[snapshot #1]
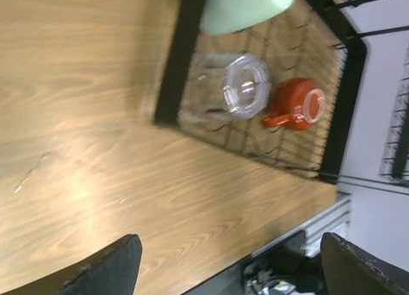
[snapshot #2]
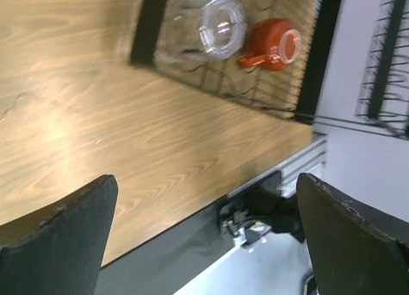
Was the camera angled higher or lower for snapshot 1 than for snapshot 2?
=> Higher.
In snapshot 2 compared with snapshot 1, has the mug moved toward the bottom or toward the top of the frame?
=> Toward the top.
